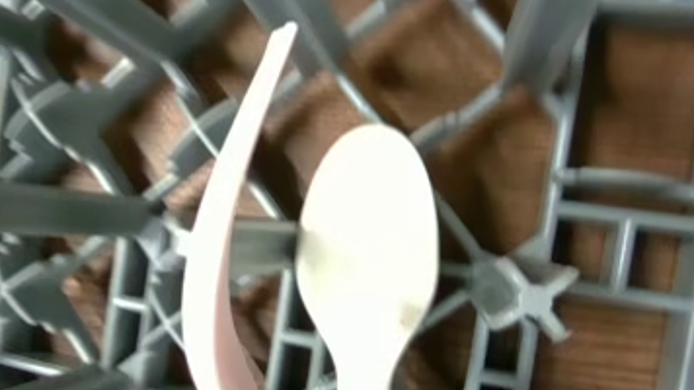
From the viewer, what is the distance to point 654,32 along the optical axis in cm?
17.9

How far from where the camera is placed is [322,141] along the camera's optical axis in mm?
190

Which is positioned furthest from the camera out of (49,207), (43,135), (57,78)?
(57,78)

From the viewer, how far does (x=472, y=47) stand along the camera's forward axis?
0.185 meters

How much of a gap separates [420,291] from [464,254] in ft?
0.112

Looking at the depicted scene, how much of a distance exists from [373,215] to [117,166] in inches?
3.65

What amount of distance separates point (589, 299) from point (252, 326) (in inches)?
3.66

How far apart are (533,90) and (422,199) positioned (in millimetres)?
47

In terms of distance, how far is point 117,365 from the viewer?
0.183 metres

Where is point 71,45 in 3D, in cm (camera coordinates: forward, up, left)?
(20.6, 5.1, 9.3)

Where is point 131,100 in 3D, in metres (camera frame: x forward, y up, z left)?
(0.199, 0.031, 0.070)

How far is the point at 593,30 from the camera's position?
181mm

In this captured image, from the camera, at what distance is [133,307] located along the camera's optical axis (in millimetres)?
183

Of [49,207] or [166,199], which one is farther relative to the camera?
[166,199]

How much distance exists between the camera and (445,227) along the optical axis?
173mm

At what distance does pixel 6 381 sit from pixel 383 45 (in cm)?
16.1

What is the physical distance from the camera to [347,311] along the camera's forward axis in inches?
5.66

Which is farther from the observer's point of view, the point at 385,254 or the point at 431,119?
the point at 431,119

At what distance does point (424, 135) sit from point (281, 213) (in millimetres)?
44

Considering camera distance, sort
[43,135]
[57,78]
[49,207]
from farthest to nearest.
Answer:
[57,78]
[43,135]
[49,207]

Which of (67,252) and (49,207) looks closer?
(49,207)

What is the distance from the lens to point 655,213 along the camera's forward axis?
0.172 meters

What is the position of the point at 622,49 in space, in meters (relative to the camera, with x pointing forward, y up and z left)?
(0.180, 0.037, -0.071)
